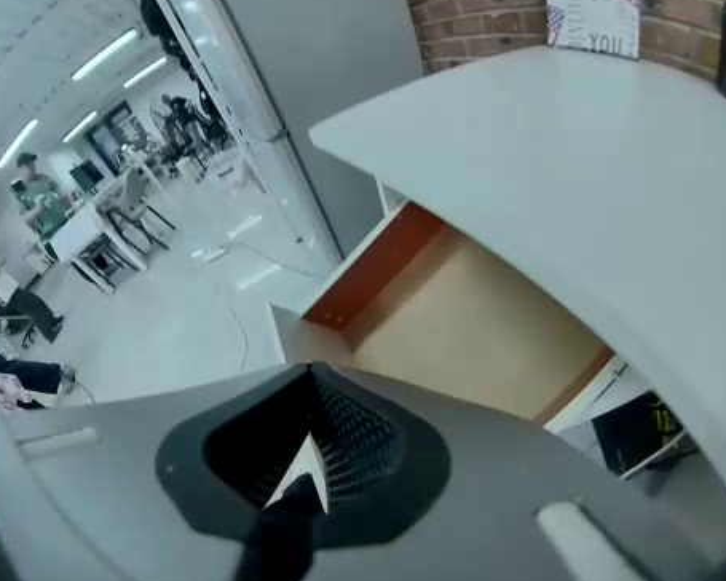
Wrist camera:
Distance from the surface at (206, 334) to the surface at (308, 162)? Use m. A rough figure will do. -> Somewhere around 1.04 metres.
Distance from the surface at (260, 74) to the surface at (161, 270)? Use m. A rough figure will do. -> Somewhere around 1.94 metres.
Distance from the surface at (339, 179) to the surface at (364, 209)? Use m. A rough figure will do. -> Somewhere around 0.15 metres.
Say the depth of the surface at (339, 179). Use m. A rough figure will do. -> That's 0.64 metres.
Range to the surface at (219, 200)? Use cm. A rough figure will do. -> Estimated at 209 centimetres.
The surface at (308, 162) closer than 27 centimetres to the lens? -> no
